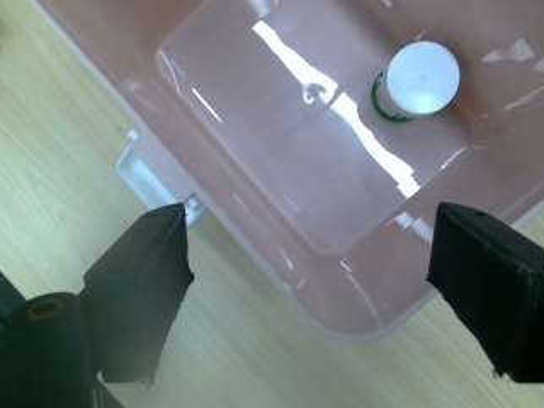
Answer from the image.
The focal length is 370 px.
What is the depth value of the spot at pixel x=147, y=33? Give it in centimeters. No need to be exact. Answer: 25
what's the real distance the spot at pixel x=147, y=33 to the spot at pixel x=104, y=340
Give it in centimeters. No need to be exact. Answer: 24
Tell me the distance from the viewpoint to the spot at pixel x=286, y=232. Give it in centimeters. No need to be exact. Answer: 27
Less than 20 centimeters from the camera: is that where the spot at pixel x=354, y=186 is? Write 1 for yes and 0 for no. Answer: 0
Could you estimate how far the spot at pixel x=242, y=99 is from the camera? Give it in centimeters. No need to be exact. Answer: 27
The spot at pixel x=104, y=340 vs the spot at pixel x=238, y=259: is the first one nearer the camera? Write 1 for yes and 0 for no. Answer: 1
